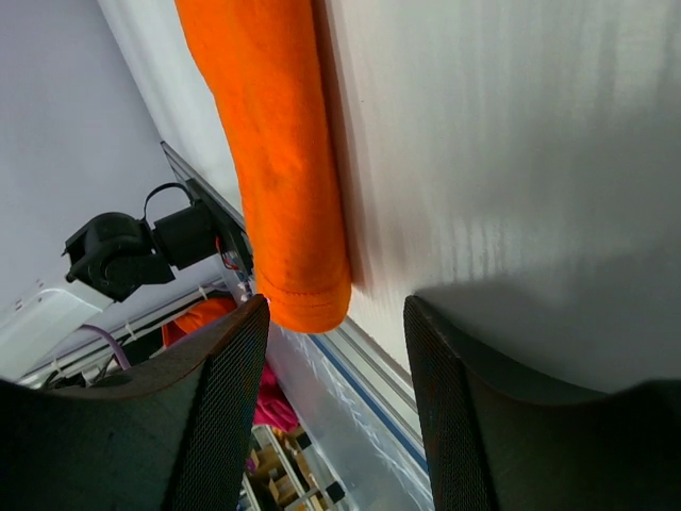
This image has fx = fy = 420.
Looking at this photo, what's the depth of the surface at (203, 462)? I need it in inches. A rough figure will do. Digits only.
3
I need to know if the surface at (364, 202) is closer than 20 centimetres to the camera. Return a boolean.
True
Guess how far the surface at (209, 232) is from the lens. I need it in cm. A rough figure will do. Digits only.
45
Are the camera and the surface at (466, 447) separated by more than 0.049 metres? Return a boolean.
True
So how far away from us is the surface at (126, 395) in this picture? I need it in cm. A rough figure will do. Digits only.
6
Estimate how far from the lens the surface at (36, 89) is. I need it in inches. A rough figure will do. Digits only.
24
